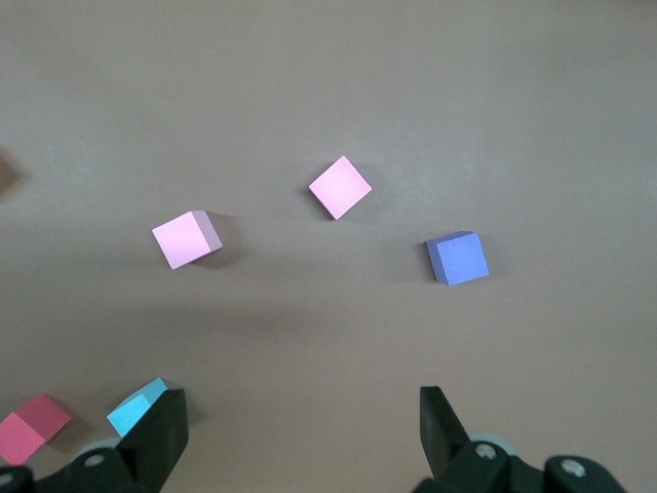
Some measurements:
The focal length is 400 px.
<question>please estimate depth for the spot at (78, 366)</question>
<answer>603 millimeters</answer>
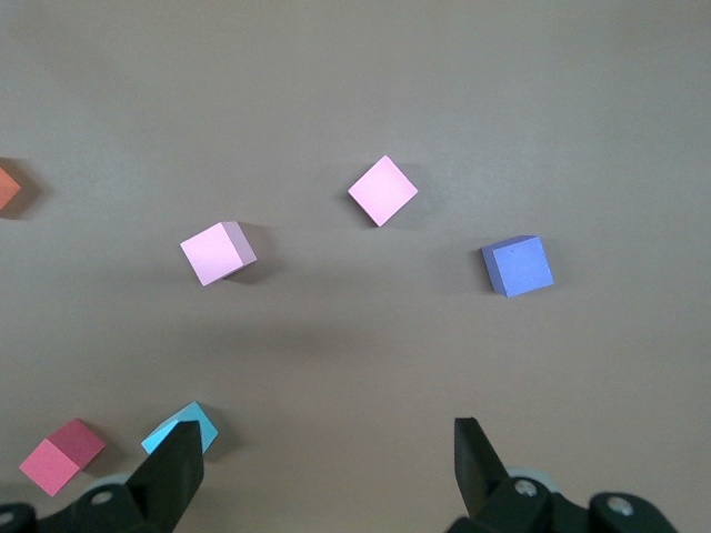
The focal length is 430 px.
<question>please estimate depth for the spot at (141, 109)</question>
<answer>566 millimeters</answer>
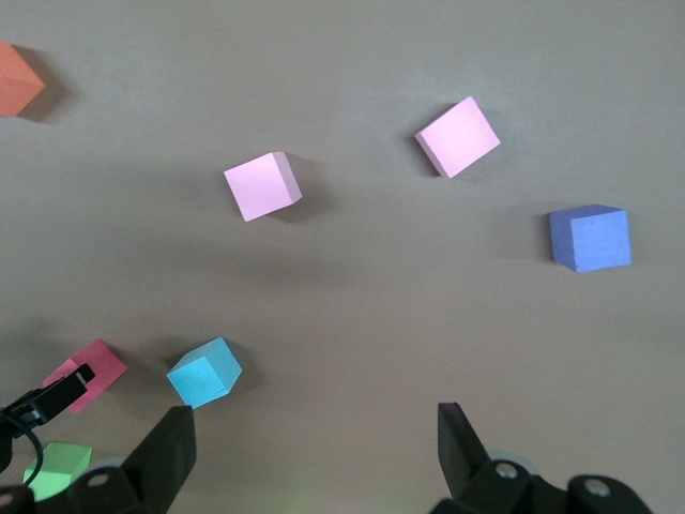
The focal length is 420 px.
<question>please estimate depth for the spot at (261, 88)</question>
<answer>484 millimeters</answer>
